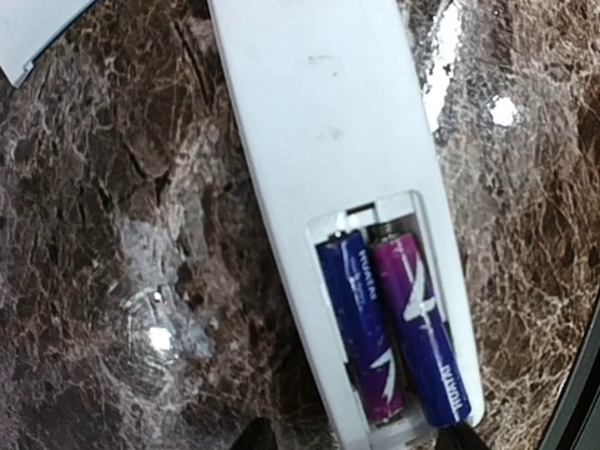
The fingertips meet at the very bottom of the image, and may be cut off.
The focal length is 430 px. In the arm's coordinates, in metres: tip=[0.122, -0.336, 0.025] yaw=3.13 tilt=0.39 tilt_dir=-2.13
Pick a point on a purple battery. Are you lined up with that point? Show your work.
Purple battery: pixel (346, 263)
Spot straight below the gripper: (357, 435)
Gap right in the image ≈ -0.004 m
Gap up in the image ≈ 0.044 m
Image right, in the arm's axes = (cos(yaw), sin(yaw)) = (cos(3.13), sin(3.13)) = (-1.000, 0.012)
Image up, in the arm's axes = (-sin(yaw), cos(yaw)) = (-0.012, -1.000)
Move = gap right × image right + gap up × image up = -0.004 × (-1.000, 0.012) + 0.044 × (-0.012, -1.000) = (0.003, -0.044) m
Target = tip + move = (0.122, -0.336) + (0.003, -0.044) = (0.125, -0.380) m
Length of the move = √(0.003² + (-0.044)²) = 0.044 m
Lined up (within 0.02 m)? 0.044 ≥ 0.02, so no
